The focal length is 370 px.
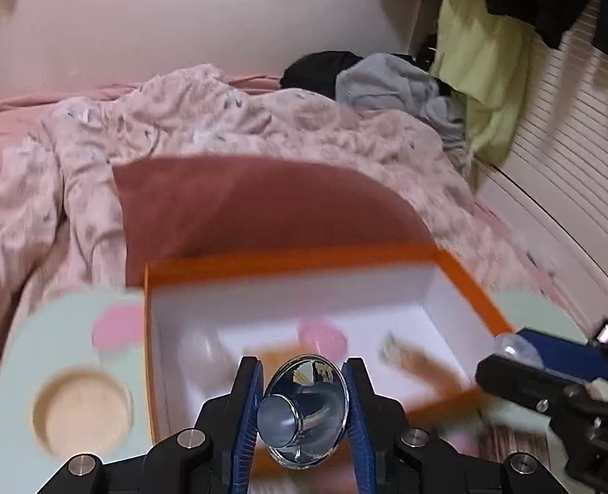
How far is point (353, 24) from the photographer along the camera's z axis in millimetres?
1132

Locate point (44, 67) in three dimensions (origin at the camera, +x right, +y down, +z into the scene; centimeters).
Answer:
(-87.4, -63.6, 90.0)

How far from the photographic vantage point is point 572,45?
23.73 inches

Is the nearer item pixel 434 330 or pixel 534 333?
pixel 534 333

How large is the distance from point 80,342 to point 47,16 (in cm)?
121.6

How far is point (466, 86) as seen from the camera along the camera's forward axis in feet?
2.73

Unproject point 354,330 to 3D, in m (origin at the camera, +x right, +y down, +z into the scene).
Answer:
(0.041, 0.068, 0.289)

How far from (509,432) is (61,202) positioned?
632mm

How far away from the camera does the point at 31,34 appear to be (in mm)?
806

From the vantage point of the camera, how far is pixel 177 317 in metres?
0.24

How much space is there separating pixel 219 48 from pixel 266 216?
1.04 meters

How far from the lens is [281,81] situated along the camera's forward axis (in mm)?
1118

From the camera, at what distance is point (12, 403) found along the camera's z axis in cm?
17.8

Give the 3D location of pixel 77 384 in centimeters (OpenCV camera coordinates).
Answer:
(-16.5, 9.7, 21.4)

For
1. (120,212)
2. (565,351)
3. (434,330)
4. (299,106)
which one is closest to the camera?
(565,351)

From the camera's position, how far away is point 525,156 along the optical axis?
80.7cm

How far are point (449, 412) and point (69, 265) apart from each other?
0.49 m

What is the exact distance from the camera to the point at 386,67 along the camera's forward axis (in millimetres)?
1020

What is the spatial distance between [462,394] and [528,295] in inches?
10.69

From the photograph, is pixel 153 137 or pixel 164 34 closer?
pixel 153 137

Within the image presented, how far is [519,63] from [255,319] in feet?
3.10

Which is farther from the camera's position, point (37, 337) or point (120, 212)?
point (120, 212)

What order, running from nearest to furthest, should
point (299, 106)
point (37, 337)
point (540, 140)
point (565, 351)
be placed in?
point (565, 351), point (37, 337), point (540, 140), point (299, 106)
